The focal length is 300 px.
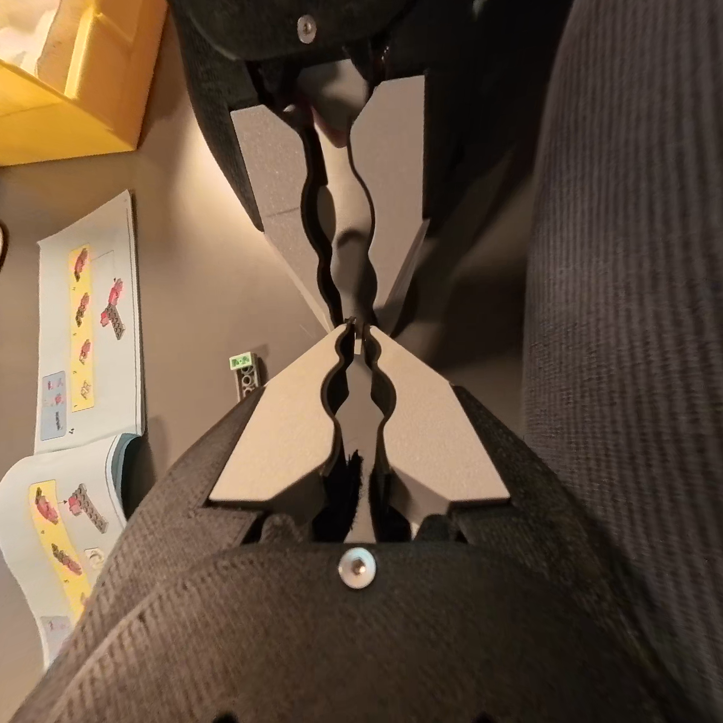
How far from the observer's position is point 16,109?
0.710 feet

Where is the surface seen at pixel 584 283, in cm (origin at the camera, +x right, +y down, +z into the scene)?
(5.8, -2.0, 7.9)

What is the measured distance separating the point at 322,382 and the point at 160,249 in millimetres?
214

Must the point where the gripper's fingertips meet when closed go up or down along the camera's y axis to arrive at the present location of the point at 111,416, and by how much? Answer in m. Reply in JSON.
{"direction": "down", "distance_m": 0.057}

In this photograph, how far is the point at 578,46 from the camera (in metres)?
0.090

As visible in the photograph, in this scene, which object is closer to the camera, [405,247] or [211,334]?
[405,247]

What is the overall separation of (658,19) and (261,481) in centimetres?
12.7

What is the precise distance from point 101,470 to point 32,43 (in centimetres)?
29.2

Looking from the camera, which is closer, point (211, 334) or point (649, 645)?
point (649, 645)

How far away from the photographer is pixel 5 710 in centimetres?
24.0

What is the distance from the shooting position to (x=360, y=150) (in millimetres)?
106

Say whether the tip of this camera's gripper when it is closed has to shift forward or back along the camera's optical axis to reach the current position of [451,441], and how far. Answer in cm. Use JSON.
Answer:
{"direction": "back", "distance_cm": 7.4}

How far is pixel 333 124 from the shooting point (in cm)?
12.6

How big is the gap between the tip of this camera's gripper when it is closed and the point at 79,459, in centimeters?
21.6

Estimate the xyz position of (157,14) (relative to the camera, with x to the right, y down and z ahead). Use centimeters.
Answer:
(-16.3, -27.8, 24.3)

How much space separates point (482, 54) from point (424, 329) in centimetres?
14.8

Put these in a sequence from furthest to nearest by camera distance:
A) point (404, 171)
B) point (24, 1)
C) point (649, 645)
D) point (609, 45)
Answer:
point (24, 1)
point (404, 171)
point (609, 45)
point (649, 645)

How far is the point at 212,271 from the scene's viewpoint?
211 millimetres

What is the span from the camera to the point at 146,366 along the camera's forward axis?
22.4 centimetres

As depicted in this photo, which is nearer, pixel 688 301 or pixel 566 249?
pixel 688 301

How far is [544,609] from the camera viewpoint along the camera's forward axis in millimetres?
46

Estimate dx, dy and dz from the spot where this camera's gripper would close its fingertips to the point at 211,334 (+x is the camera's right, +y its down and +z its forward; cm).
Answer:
(-10.2, -0.3, 5.3)

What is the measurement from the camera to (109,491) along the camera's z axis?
19.2 cm

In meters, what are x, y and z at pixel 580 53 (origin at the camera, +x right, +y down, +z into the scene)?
(0.064, -0.090, 0.089)

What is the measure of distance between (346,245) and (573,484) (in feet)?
0.508

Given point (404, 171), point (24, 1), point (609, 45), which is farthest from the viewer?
point (24, 1)

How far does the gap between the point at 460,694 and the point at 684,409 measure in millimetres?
56
